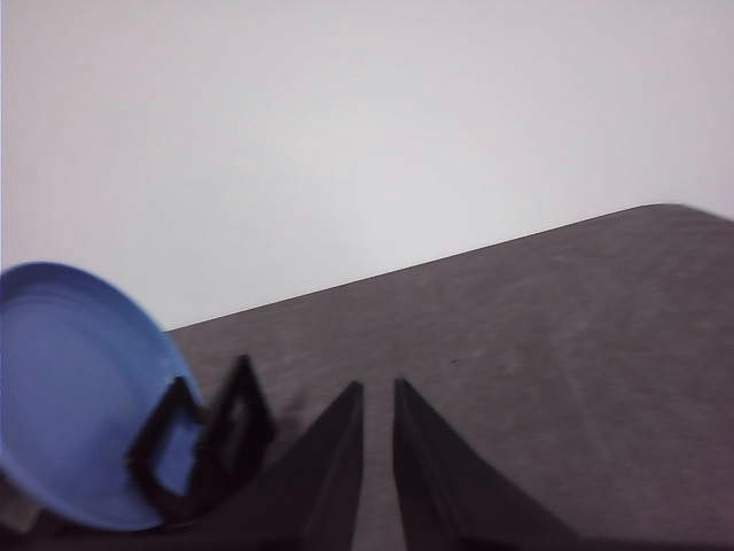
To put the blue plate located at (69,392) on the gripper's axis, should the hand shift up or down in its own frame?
Move the gripper down.
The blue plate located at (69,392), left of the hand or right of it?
That's left.
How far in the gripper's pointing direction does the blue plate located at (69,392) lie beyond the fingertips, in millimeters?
It's 203mm.
